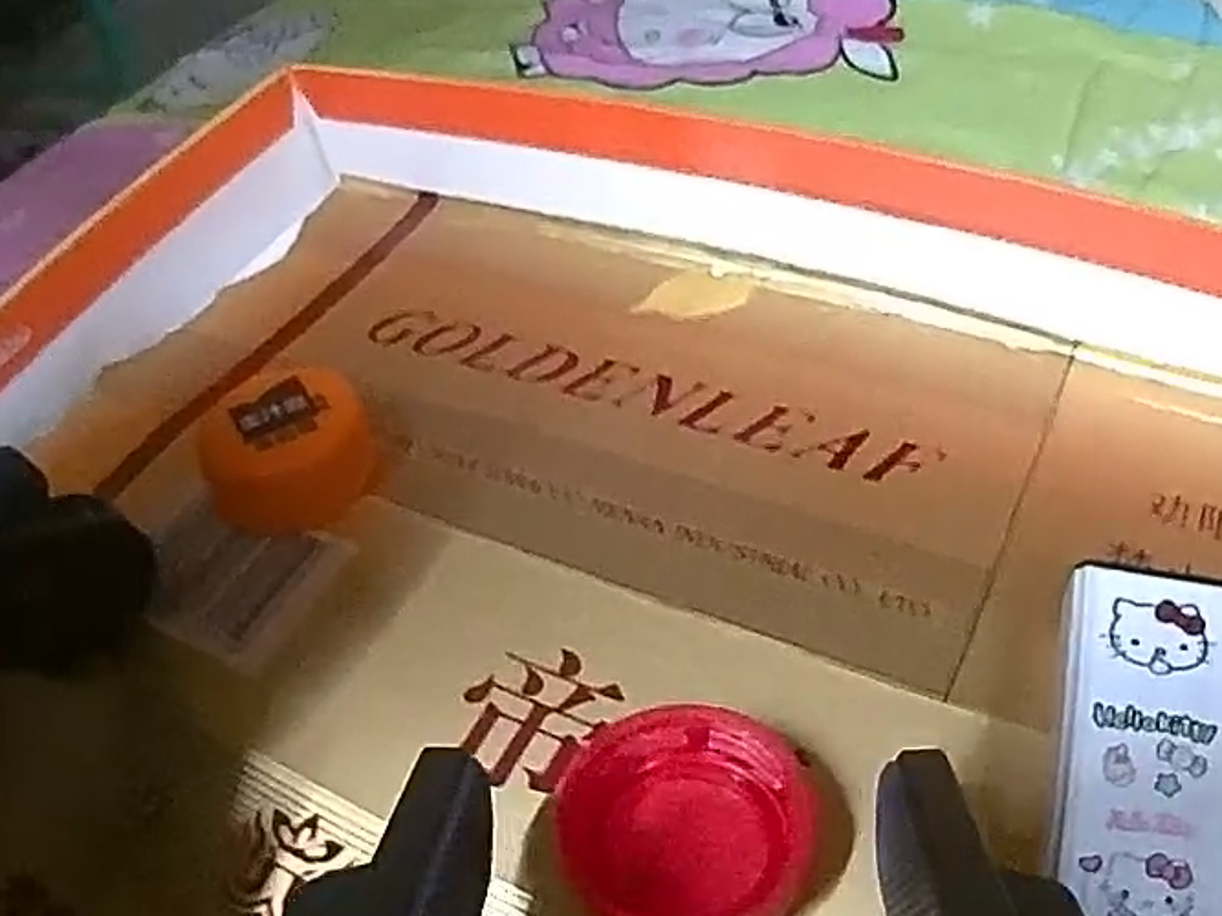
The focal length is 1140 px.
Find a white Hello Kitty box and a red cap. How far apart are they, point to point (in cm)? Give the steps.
White Hello Kitty box: at (1145, 838), depth ≈ 12.3 cm
Red cap: at (687, 814), depth ≈ 13.3 cm
Offset in the image plane ≈ 5.4 cm
Depth offset = 13.3 - 12.3 = 1.0 cm
Total distance = √(offset in the image plane² + depth offset²) = √(5.4² + 1.0²) = 5.5 cm
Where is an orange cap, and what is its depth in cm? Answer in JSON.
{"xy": [290, 449], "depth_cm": 17.5}
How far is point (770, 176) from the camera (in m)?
0.21
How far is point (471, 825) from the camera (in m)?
0.11
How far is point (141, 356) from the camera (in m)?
0.22
